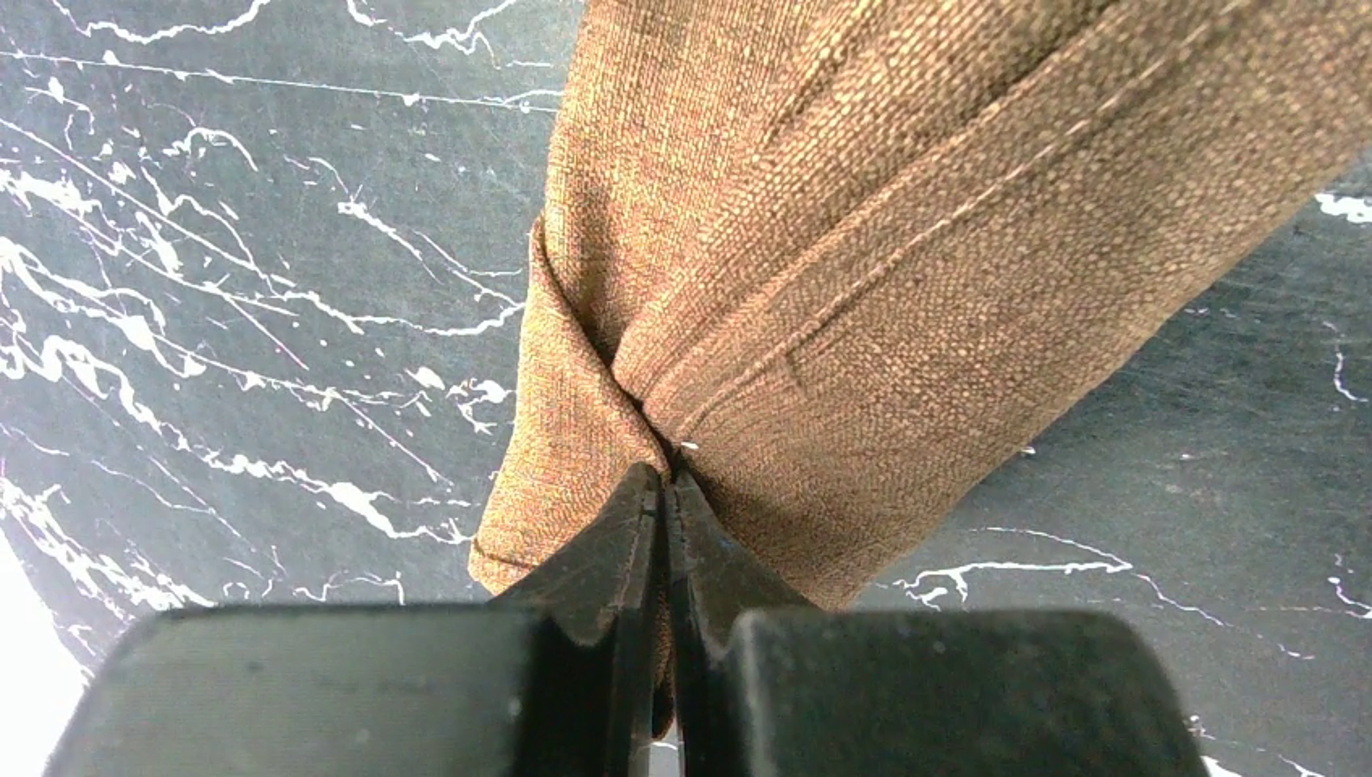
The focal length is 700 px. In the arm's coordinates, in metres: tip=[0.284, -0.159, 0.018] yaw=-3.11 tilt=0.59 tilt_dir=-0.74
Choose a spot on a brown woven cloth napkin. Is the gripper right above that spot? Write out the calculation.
Brown woven cloth napkin: at (901, 198)
Spot straight below the gripper: (679, 459)
Gap right in the image ≈ 0.044 m
Gap up in the image ≈ 0.067 m
Image right, in the arm's axes = (cos(yaw), sin(yaw)) = (cos(-3.11), sin(-3.11)) = (-1.000, -0.032)
Image up, in the arm's axes = (-sin(yaw), cos(yaw)) = (0.032, -1.000)
Move = gap right × image right + gap up × image up = 0.044 × (-1.000, -0.032) + 0.067 × (0.032, -1.000) = (-0.042, -0.068) m
Goal = tip + move = (0.284, -0.159) + (-0.042, -0.068) = (0.242, -0.227) m
Length of the move = √((-0.042)² + (-0.068)²) = 0.080 m
Lined up (within 0.02 m)? 0.080 ≥ 0.02, so no
